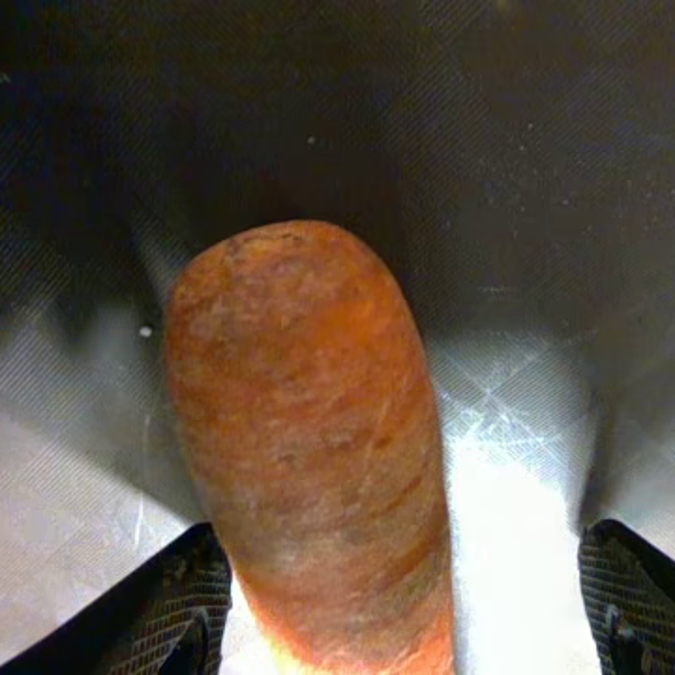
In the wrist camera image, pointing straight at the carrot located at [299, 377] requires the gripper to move up.
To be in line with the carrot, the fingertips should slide ten millimetres to the left.
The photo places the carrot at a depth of sixty-two millimetres.
